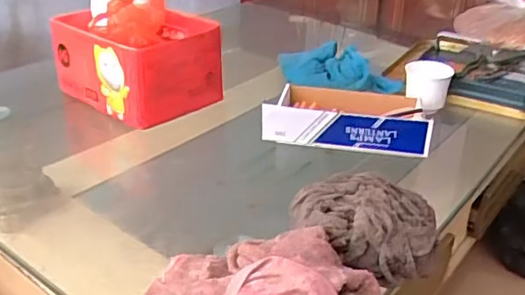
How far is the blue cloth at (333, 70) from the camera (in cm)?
98.2
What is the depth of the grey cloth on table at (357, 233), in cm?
57.8
